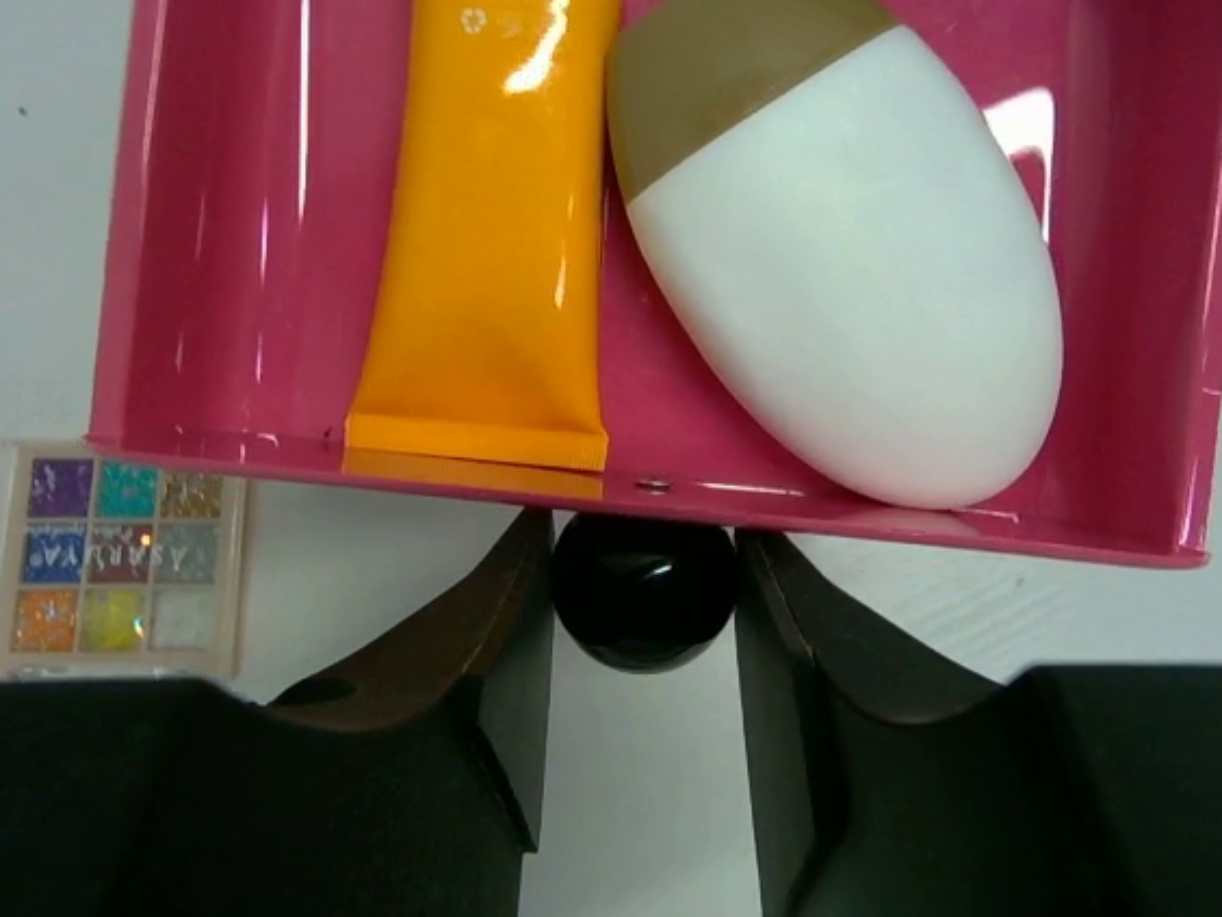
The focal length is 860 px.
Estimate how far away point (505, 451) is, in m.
0.151
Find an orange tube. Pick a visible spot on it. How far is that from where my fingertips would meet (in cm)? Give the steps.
Where the fingertips would meet: pixel (647, 531), depth ≈ 14.9 cm
Orange tube: pixel (482, 365), depth ≈ 15.0 cm
Forward = object depth - fingertip depth = 15.0 - 14.9 = 0.1 cm
Right of the fingertips ≈ -2.9 cm
Down from the fingertips ≈ -2.9 cm
Total distance = √(forward² + right² + down²) = √(0.1² + (-2.9)² + (-2.9)²) = 4.1 cm
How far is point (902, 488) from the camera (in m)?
0.147
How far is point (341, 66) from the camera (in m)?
0.153
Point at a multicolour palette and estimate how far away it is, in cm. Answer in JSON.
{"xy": [115, 553], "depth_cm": 25.0}
